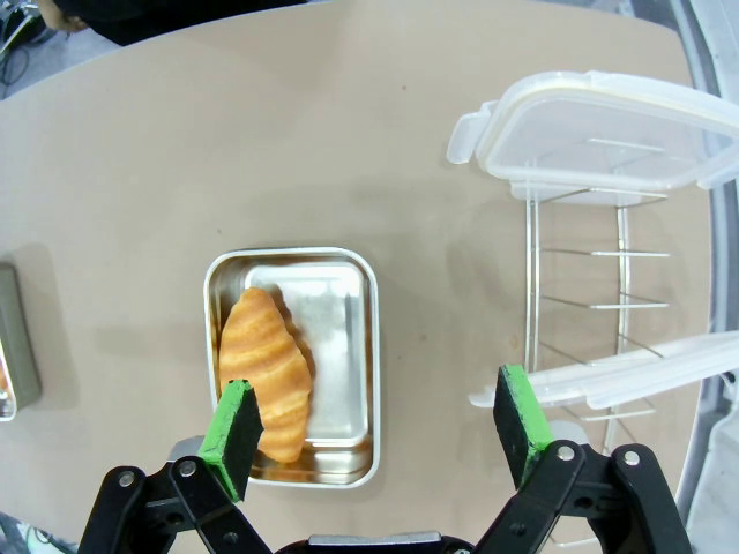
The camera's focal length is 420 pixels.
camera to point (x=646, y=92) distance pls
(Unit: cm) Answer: 15.7 cm
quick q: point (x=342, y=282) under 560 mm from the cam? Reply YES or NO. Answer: YES
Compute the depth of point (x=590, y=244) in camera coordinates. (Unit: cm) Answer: 32.8 cm
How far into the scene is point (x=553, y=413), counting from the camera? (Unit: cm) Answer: 34.3 cm
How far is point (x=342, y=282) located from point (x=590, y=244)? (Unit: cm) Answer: 21.6 cm
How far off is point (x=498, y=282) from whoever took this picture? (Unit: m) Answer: 0.336 m
